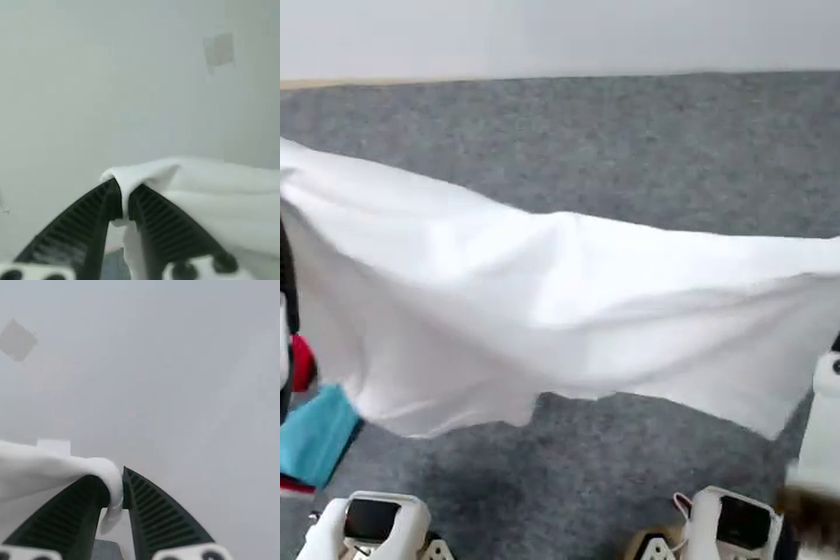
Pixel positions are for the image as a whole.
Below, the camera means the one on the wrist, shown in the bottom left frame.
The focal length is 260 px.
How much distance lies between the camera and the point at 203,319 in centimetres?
54.7

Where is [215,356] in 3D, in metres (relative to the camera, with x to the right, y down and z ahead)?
(0.163, -0.138, 0.573)

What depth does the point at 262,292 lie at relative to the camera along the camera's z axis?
518 millimetres

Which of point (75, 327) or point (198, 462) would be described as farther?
point (198, 462)

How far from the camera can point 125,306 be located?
0.558 metres

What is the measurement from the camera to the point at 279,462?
57.5 centimetres

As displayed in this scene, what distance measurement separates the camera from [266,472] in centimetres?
58.3

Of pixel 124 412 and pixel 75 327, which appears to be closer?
pixel 75 327

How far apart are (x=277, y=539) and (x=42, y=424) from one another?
576 mm

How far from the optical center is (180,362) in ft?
1.913

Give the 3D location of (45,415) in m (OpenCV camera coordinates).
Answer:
(-0.208, -0.011, 0.571)

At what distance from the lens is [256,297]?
1.713ft

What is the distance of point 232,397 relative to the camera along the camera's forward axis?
1.926 ft

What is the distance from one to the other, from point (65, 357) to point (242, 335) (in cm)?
37.3

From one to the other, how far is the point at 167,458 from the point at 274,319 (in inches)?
14.69

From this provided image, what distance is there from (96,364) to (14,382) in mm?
174

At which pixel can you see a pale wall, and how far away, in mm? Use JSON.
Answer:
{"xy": [185, 373], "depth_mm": 589}
